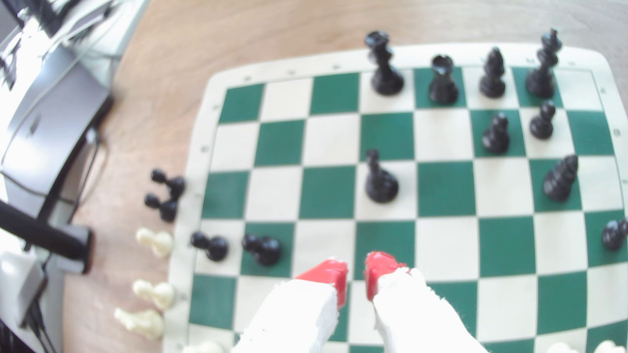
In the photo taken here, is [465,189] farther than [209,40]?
No

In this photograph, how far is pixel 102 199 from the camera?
1.025 ft

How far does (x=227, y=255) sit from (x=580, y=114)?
26.3 cm

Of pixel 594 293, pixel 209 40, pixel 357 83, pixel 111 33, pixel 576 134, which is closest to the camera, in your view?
pixel 594 293

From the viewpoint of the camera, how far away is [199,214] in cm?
27.5

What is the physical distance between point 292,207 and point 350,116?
0.240ft

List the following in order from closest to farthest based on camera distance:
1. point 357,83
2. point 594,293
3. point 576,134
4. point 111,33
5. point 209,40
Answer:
point 594,293 < point 576,134 < point 357,83 < point 209,40 < point 111,33

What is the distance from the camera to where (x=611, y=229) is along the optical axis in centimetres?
18.5

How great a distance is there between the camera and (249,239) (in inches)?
8.89

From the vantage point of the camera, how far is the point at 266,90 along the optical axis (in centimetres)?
30.1

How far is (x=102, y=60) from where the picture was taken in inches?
15.98

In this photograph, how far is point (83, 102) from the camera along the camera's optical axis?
363 millimetres

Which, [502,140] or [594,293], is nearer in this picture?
[594,293]

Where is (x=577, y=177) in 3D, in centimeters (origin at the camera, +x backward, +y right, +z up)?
(-21.2, 15.8, 0.5)

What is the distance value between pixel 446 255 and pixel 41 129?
1.572 feet

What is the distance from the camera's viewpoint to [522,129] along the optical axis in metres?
0.236

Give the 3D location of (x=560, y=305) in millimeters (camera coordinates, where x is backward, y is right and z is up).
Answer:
(-188, 134, -71)

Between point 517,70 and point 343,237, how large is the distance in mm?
171

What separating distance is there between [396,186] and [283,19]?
0.193 meters

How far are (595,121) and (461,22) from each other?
133mm

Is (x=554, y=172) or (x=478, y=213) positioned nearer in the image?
(x=554, y=172)

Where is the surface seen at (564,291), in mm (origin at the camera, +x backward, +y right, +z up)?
(-190, 137, -63)

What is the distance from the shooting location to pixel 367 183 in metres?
0.236
